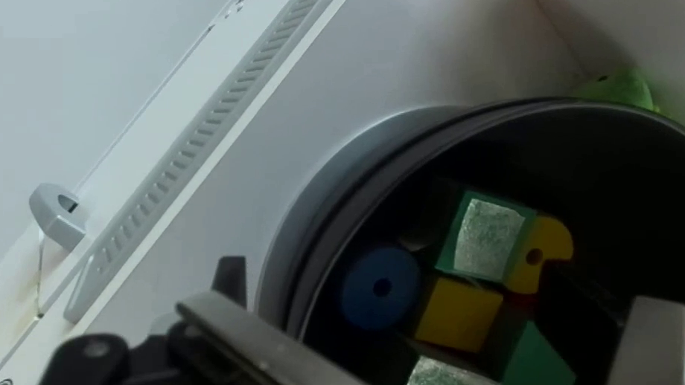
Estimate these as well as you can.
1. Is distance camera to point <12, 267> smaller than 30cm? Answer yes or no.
No
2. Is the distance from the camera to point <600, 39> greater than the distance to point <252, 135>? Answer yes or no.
Yes
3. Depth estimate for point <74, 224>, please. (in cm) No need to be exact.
28cm
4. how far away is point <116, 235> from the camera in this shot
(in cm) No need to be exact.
23cm
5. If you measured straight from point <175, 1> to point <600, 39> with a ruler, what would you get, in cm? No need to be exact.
44cm
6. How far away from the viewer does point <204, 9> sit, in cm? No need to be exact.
57cm
